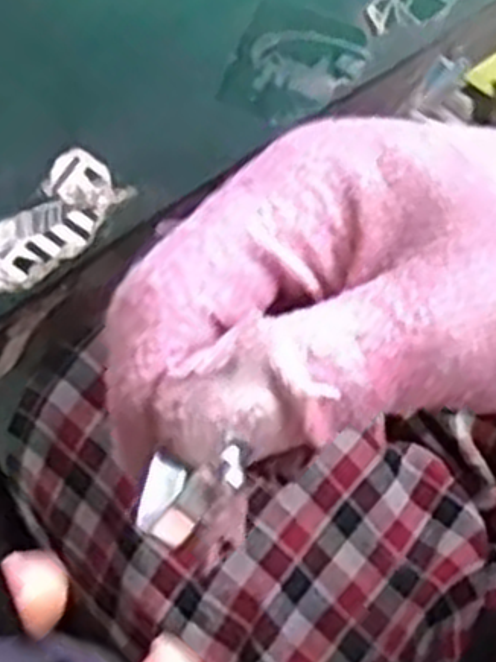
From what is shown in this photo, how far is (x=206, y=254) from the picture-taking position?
22.8 centimetres

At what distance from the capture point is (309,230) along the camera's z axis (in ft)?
0.760

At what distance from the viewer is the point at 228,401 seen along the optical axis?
0.220m

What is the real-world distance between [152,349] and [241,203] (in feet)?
0.113

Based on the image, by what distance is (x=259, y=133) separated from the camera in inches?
11.86

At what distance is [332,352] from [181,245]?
1.47 inches

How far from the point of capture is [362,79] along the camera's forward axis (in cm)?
30.3

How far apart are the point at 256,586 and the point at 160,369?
188 millimetres

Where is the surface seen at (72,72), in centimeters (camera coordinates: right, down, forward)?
(-4.7, -7.0, 31.0)

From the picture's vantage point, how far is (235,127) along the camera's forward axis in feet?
0.991

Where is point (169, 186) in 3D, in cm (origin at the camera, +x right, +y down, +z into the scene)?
(-2.0, -3.8, 30.0)

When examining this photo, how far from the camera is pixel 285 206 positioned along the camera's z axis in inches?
9.11

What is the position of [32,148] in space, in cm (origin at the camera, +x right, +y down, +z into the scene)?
(-5.7, -4.9, 30.9)

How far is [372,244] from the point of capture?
0.231 meters

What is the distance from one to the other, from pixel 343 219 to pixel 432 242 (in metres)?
0.019

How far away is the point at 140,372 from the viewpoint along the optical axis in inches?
8.87
